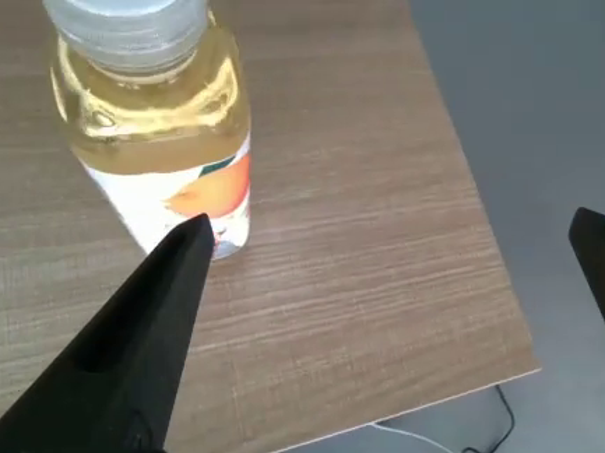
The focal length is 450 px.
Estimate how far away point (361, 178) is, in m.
0.315
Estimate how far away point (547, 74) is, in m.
1.538
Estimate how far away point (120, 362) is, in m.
0.073
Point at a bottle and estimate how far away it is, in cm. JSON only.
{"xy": [151, 98], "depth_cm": 12.5}
